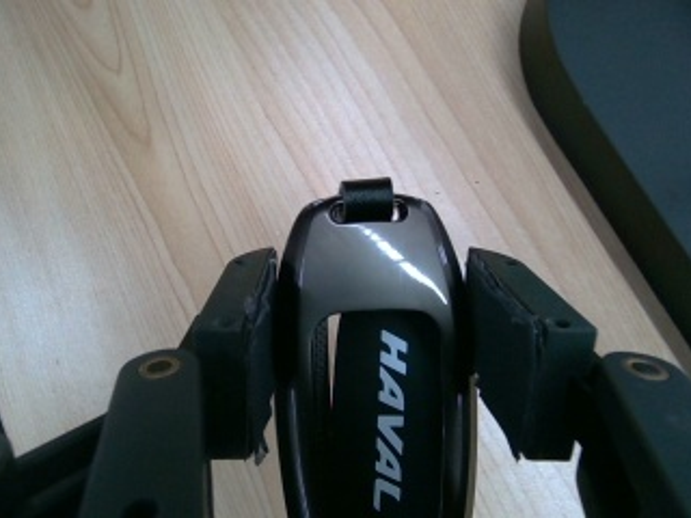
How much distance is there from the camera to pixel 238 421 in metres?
0.074

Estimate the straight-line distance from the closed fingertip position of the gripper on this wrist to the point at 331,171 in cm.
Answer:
10.7

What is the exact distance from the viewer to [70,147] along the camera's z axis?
20.6cm

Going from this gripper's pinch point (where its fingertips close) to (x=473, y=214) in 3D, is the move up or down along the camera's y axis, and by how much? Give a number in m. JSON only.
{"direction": "up", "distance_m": 0.028}

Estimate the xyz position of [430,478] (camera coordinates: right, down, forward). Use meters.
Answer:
(0.016, 0.040, 0.086)

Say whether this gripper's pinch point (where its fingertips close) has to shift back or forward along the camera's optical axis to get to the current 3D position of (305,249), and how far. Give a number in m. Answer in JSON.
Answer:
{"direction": "back", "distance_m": 0.017}

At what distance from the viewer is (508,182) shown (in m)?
0.209

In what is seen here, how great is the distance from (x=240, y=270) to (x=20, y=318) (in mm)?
153

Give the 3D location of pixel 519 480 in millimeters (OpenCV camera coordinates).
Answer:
(68, 87, 186)

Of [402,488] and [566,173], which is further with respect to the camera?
[566,173]

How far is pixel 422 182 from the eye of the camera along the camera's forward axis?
20.8 cm

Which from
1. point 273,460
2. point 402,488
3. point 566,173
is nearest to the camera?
point 402,488

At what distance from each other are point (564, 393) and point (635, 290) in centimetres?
15.7

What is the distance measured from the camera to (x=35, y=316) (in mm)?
192

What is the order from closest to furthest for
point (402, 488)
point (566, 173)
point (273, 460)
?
point (402, 488), point (273, 460), point (566, 173)

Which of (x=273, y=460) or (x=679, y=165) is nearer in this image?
(x=273, y=460)

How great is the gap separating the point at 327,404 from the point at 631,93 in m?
0.214

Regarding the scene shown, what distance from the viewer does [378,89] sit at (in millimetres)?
216

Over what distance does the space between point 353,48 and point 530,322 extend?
184 mm

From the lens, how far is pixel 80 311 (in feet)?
0.632

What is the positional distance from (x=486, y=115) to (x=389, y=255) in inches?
5.84

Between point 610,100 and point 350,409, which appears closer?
point 350,409

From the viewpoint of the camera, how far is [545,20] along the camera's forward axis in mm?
203

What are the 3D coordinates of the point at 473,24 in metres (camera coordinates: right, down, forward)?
(0.061, -0.111, 0.224)

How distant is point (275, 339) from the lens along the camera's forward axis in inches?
3.64

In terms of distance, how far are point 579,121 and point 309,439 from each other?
0.567ft

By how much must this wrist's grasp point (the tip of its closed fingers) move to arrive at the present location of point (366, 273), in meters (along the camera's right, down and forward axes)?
(-0.001, -0.006, -0.020)
